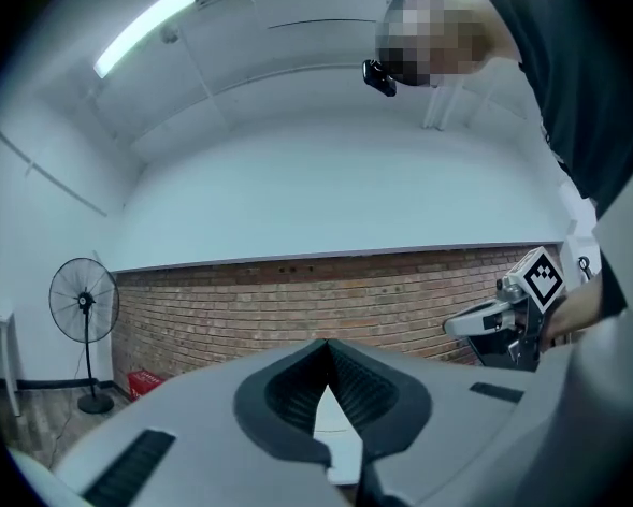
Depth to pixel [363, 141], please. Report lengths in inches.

46.0 inches

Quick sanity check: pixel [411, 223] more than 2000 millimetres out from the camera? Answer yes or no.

no

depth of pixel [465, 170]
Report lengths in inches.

39.1 inches

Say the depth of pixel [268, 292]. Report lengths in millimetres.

999 millimetres

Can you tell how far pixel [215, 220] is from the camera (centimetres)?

107.5 centimetres

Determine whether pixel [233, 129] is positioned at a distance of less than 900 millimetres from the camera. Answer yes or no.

no

